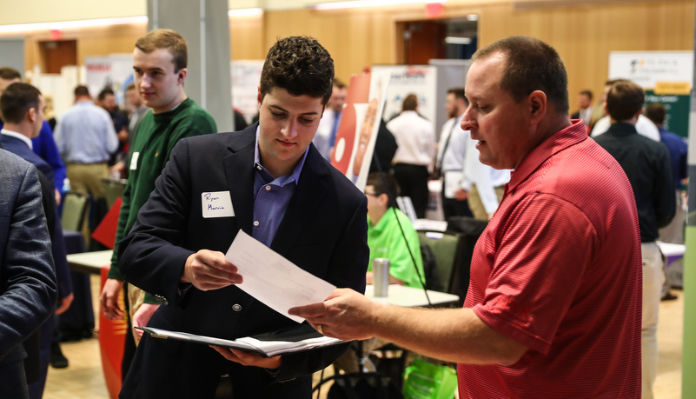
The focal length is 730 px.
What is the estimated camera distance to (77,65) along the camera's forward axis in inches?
653

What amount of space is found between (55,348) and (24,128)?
1681 mm

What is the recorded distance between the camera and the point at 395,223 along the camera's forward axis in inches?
155

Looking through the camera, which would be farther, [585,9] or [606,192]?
[585,9]

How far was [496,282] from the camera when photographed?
1309 millimetres

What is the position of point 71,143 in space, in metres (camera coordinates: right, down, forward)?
(-3.20, -0.64, 8.49)

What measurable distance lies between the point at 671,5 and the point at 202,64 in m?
7.75

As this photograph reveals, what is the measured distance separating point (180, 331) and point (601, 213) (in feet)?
3.15

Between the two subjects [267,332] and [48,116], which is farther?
[48,116]

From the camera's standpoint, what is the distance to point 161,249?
5.17 ft

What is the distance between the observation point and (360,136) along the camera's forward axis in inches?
129

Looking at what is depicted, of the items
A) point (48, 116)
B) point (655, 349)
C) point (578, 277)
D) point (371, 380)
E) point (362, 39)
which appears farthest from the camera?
point (362, 39)

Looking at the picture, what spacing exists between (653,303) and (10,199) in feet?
11.8

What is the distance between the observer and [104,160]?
860cm

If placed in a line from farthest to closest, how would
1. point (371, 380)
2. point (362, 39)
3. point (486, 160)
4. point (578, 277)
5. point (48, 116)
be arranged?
point (362, 39) → point (48, 116) → point (371, 380) → point (486, 160) → point (578, 277)

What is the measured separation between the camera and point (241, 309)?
5.43ft

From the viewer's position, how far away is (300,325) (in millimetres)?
1722

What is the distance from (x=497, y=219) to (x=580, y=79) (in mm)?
9753

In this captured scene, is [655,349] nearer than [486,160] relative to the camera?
No

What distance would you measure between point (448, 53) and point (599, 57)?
4.04 metres

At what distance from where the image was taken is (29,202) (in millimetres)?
1640

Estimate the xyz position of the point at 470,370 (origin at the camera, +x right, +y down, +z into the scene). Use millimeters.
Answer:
(259, 362, 1553)

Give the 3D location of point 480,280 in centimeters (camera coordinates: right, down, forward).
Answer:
(27, 16, 148)
